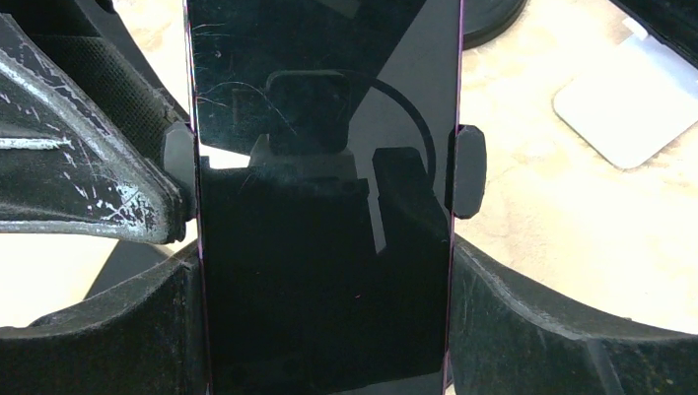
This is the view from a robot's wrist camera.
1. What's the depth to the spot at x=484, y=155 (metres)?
0.119 metres from the camera.
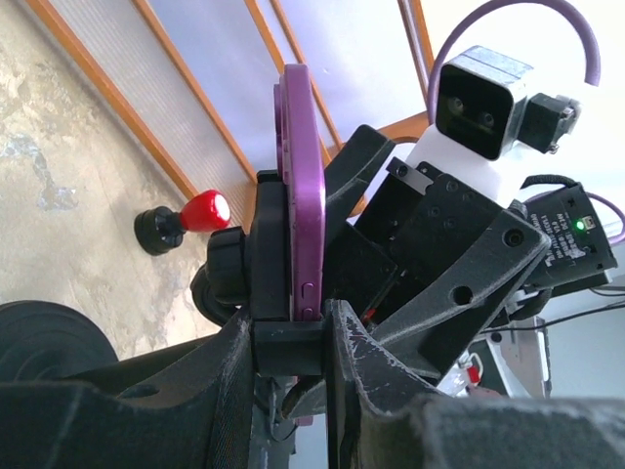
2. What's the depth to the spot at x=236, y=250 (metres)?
0.164 metres from the camera.
